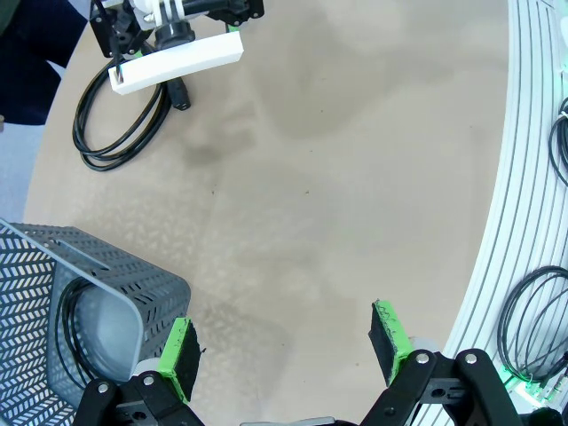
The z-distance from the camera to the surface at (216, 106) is 34.2 centimetres.
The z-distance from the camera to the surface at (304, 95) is 33.3 centimetres.
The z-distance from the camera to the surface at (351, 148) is 32.9 centimetres.
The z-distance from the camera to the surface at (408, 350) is 9.6 centimetres.
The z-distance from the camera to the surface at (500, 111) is 31.2 centimetres.
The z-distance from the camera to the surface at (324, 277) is 33.2 centimetres.
